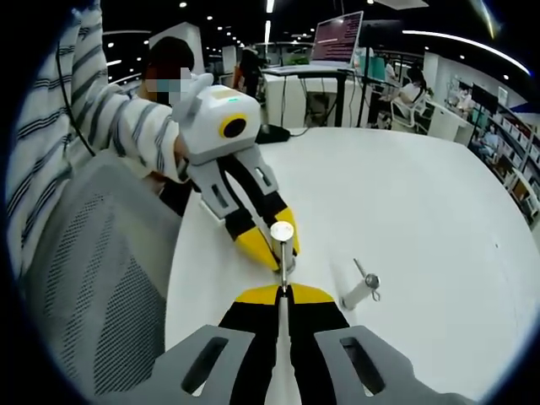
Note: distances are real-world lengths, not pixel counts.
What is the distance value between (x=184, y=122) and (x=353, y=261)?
225mm

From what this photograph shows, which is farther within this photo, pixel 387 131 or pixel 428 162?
pixel 387 131

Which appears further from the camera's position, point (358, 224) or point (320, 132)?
point (320, 132)

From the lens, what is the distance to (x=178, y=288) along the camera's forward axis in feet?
0.540

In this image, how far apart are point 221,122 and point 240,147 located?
0.157ft

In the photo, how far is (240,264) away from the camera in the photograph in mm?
189

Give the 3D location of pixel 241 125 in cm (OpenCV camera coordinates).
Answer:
(-3.2, -6.9, 14.0)

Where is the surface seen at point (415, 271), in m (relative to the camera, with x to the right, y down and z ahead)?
(0.169, 0.081, 0.163)

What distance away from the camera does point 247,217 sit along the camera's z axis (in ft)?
0.528

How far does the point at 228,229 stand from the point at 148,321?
16.1cm

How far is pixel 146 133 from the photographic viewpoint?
0.179 meters

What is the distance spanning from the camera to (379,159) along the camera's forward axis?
335 millimetres

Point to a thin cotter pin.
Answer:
(284,268)

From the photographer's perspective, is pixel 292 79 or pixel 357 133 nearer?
pixel 357 133

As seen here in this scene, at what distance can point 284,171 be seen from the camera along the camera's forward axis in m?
0.308

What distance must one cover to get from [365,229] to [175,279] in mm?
244

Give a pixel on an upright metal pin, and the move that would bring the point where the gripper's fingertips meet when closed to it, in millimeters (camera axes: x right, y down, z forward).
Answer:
(283, 235), offset (-1, -39, 12)

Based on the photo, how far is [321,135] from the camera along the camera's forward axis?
0.416 m

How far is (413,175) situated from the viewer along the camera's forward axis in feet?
0.976
